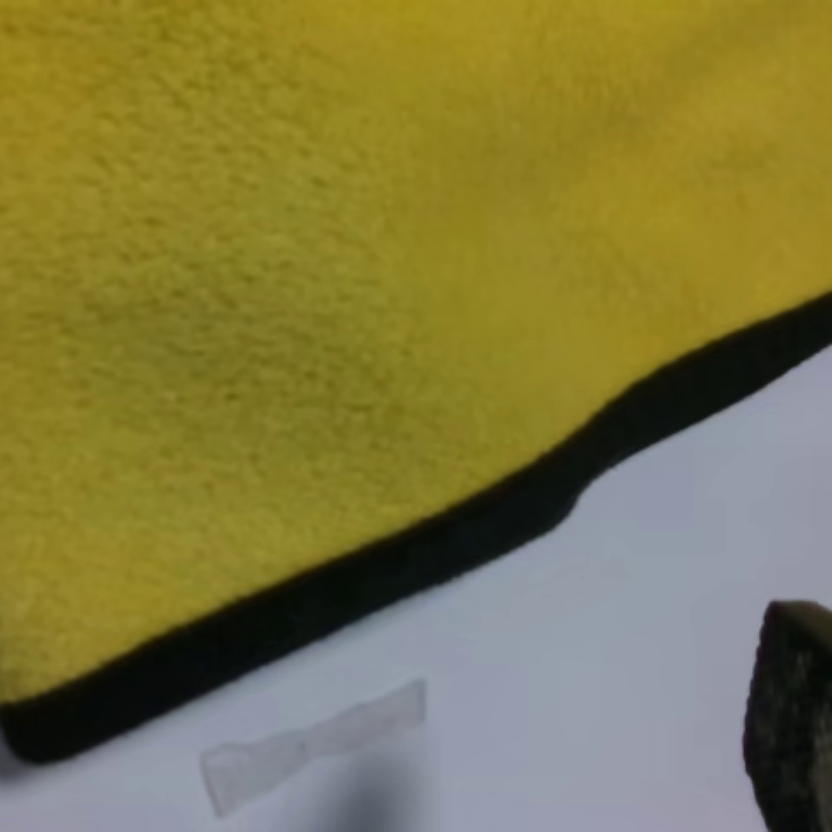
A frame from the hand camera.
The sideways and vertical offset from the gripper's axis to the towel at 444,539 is 0.018 m right and 0.001 m up.
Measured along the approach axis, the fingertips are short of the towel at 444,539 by 0.030 m.
